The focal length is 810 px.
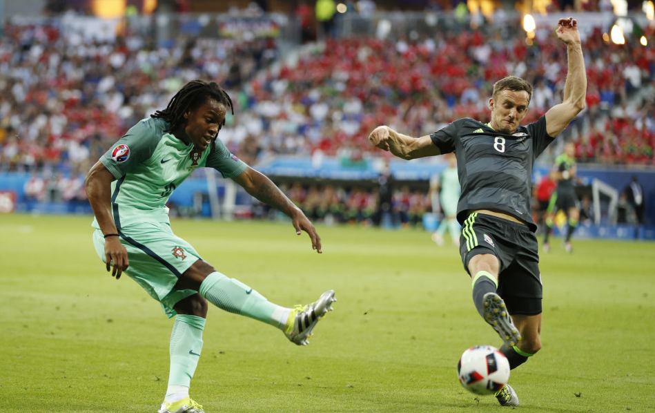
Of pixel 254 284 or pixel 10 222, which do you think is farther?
pixel 10 222

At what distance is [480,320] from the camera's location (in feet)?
31.1

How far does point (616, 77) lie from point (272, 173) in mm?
14312

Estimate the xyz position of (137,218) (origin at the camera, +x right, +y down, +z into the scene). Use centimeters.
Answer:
(-119, 8, 506)

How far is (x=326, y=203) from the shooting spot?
3375 centimetres

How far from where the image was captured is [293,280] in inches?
515

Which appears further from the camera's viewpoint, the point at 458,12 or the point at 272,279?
the point at 458,12

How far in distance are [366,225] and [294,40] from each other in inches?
582

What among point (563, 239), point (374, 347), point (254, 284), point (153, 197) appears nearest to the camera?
point (153, 197)

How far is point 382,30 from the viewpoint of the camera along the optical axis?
133 feet

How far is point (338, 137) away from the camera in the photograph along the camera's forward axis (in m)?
35.2

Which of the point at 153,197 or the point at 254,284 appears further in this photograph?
the point at 254,284

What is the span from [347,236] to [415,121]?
986cm

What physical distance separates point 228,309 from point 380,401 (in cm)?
140

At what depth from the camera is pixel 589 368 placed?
679 cm

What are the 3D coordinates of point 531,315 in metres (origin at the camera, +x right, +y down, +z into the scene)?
(1.37, 0.74, 5.45)

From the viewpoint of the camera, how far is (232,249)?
745 inches

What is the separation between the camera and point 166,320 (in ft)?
30.1

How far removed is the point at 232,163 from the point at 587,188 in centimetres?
2485

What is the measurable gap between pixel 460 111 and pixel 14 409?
3000 centimetres

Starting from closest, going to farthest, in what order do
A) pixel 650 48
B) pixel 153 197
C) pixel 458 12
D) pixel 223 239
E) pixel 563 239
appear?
pixel 153 197 → pixel 223 239 → pixel 563 239 → pixel 650 48 → pixel 458 12

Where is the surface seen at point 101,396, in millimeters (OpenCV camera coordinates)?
(-1544, 1292, 5512)

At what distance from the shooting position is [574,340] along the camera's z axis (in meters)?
8.23
